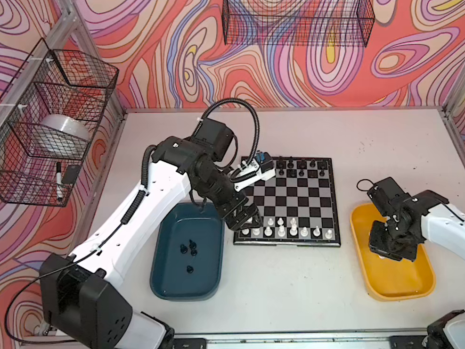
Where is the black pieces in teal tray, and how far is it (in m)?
(193, 248), 0.892 m
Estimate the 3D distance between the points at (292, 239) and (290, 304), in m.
0.157
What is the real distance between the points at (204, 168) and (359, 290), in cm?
53.7
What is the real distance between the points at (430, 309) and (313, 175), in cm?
44.6
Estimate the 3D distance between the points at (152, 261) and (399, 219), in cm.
56.7
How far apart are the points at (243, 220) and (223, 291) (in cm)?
29.0
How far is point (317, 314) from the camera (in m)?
0.819
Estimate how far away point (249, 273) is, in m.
0.884
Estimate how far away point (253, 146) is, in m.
0.679
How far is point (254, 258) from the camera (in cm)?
90.2
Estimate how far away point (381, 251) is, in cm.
76.9
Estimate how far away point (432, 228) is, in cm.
58.7
